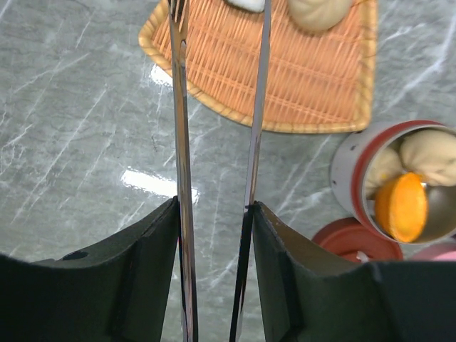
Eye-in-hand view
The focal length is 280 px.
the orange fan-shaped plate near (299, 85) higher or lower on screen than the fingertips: Higher.
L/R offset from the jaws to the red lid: 0.16 m right.
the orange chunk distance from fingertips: 0.20 m.
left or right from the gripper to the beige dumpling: Right.
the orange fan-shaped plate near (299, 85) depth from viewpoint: 0.29 m.
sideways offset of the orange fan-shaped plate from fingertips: 0.08 m right.
